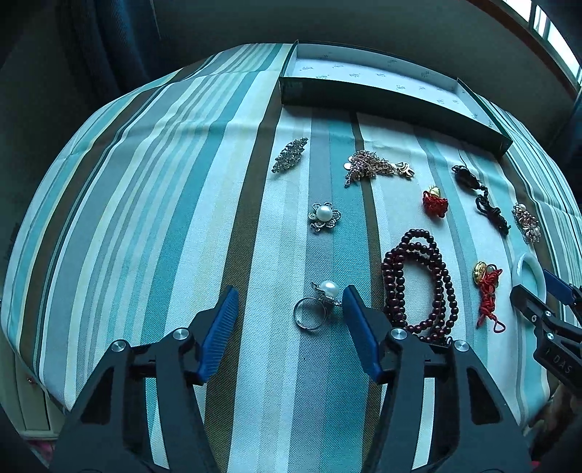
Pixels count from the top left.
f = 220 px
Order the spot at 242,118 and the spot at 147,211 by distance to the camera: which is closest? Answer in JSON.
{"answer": "spot at 147,211"}

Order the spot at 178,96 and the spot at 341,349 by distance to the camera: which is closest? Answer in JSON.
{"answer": "spot at 341,349"}

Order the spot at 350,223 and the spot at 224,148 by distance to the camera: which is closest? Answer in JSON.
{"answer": "spot at 350,223"}

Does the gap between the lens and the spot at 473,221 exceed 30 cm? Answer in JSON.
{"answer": false}

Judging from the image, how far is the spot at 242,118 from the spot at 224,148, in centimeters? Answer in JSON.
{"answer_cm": 5.1}

